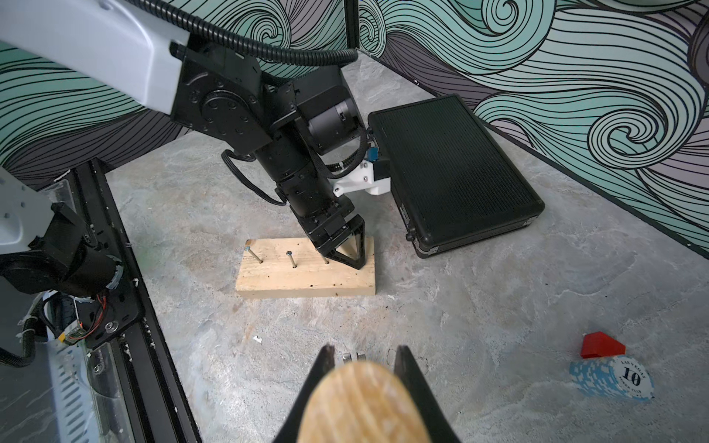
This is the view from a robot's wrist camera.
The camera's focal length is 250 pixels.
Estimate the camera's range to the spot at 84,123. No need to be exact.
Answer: 52 centimetres
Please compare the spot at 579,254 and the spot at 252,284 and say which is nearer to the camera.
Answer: The spot at 252,284
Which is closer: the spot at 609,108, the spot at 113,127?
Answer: The spot at 609,108
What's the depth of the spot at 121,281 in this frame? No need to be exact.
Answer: 39 centimetres
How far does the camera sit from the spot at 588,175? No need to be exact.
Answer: 52 centimetres
